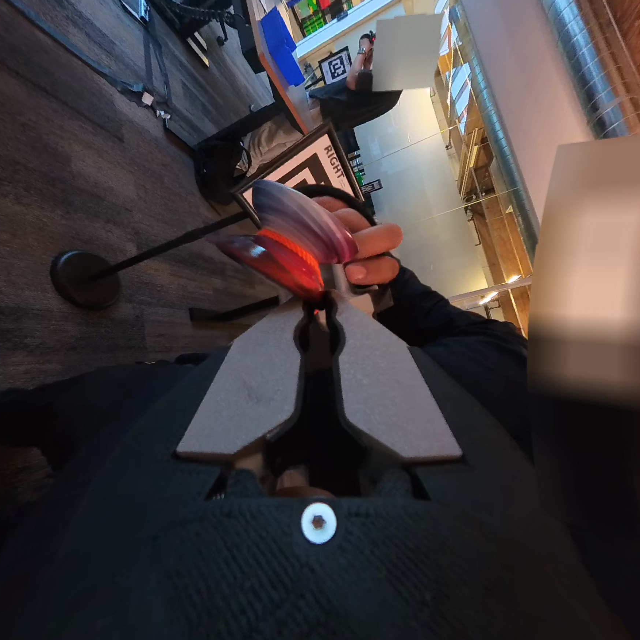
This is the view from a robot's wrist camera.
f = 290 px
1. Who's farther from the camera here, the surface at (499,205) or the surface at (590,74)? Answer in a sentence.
The surface at (499,205) sits farther back.
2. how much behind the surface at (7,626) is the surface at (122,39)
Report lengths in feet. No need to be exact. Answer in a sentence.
The surface at (122,39) sits 5ft further back.
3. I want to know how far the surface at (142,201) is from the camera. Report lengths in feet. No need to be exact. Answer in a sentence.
I'd say 5ft.
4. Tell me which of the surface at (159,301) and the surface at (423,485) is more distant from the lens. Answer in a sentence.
The surface at (159,301) lies farther out.
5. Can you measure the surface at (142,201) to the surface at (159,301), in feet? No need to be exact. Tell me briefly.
Close to 2ft.
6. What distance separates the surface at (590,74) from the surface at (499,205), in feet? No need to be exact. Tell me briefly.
~8ft
